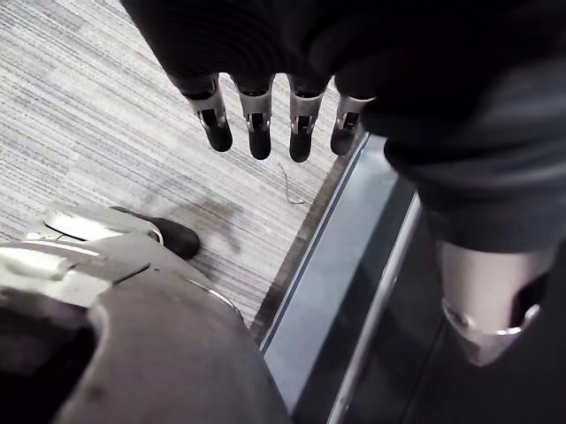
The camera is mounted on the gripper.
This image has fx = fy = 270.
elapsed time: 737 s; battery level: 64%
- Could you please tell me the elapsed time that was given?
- 737 s
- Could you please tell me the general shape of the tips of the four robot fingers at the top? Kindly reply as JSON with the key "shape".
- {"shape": "rounded"}
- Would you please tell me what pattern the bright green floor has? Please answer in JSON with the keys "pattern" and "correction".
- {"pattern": "streaky lines", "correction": "The floor is pale grey, not bright green."}
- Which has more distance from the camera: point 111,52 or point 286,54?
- point 111,52
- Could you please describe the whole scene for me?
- The view looks down past a dark robotic hand toward a light floor with streaky lines. A large, smooth greyish robot-like part fills the lower left, and a dark structure with metallic-looking edges runs along the right side.
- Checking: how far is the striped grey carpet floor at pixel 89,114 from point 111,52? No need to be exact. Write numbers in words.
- one hundred thirty millimetres
